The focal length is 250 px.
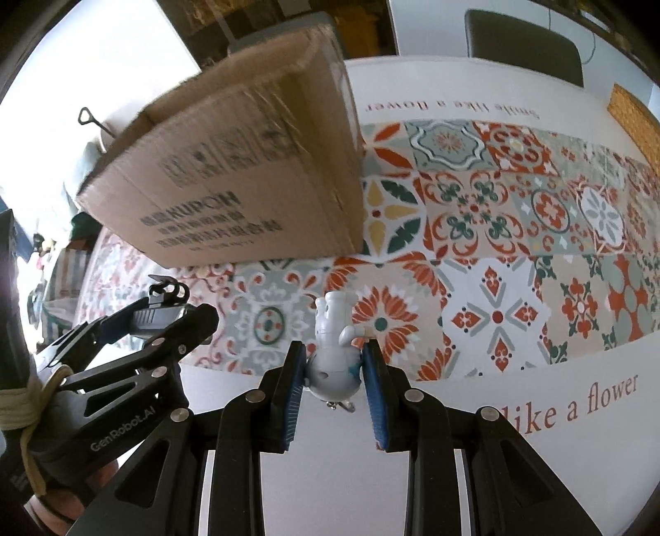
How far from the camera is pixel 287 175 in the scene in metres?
0.122

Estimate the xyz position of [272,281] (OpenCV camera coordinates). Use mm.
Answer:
(-54, -2, 220)

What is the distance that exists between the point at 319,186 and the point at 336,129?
3.7 centimetres

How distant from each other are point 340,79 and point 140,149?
0.136m

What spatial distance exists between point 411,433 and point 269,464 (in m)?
0.158

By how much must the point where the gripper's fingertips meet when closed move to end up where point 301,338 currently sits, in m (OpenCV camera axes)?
(-0.026, 0.006, 0.065)

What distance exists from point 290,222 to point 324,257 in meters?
0.060

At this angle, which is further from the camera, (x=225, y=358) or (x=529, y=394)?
(x=225, y=358)

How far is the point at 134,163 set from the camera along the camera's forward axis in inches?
4.07

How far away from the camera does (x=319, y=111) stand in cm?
9.5

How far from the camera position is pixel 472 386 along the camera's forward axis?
149 mm

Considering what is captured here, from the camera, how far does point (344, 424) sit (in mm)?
162

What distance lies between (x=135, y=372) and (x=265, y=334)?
0.125 meters

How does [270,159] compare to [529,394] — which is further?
[529,394]

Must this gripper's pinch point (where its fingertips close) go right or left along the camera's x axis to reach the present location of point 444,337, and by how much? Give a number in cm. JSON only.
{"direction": "right", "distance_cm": 7.8}

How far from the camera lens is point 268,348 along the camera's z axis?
0.649ft

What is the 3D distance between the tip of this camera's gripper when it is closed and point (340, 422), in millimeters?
71

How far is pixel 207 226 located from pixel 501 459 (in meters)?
0.208

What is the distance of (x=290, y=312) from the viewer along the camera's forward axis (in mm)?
205

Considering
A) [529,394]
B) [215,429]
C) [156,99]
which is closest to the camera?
[215,429]

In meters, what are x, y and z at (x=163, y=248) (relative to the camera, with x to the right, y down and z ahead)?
(-0.166, -0.035, 0.206)

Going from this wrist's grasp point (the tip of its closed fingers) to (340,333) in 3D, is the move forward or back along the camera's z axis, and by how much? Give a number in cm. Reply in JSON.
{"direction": "back", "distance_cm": 2.2}

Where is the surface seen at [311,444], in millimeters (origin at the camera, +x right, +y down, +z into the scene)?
(-17, 119, 161)

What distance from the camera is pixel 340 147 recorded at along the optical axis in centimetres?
13.3

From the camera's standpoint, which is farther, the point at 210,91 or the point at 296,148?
the point at 210,91

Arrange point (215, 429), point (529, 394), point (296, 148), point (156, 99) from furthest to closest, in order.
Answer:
1. point (156, 99)
2. point (529, 394)
3. point (296, 148)
4. point (215, 429)

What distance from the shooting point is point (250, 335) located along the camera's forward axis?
0.676ft
